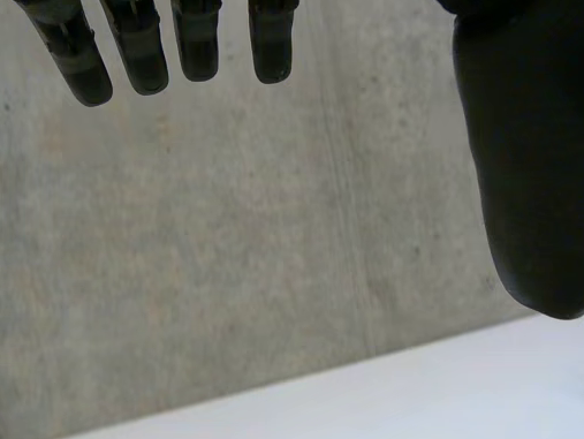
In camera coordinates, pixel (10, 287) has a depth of 61 centimetres.
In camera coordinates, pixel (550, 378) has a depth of 59 centimetres.
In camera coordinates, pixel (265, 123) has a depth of 66 centimetres.
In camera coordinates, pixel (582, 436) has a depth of 48 centimetres.
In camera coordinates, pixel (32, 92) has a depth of 60 centimetres.
